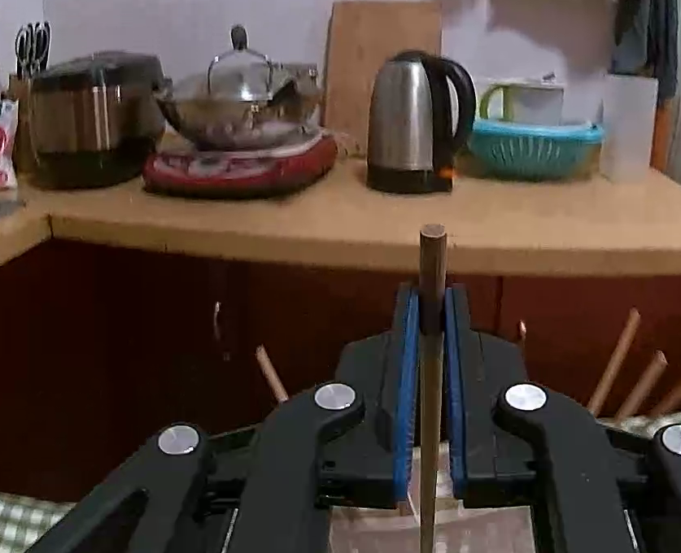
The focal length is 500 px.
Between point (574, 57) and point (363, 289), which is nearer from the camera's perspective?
point (363, 289)

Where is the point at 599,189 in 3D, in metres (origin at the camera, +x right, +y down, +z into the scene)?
(0.463, -0.145, 0.807)

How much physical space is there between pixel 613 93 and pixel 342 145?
1.902 feet

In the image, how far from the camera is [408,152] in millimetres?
780

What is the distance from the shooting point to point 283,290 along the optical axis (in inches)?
27.33

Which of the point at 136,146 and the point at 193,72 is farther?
the point at 193,72

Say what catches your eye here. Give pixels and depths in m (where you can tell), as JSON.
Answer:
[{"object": "teal colander", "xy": [534, 143], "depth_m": 0.799}, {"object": "steel kettle", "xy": [420, 123], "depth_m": 0.762}, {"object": "dark brown chopstick", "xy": [429, 432]}, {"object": "lidded pot", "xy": [245, 106], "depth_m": 0.770}, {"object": "kitchen counter", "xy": [513, 220], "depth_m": 0.670}]

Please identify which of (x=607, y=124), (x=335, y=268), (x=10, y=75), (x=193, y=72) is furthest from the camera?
(x=193, y=72)

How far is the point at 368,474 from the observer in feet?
0.24

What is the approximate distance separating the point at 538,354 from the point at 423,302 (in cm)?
61.1

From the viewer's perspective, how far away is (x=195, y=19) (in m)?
1.10

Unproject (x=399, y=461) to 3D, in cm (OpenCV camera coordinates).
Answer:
(0.8, 2.9, 7.4)

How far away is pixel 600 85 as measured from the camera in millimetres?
972

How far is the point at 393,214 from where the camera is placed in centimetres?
72.0

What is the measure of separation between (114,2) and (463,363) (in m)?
1.43

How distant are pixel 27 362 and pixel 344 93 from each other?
852 millimetres

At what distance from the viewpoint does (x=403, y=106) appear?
761mm

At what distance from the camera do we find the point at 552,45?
3.160 ft
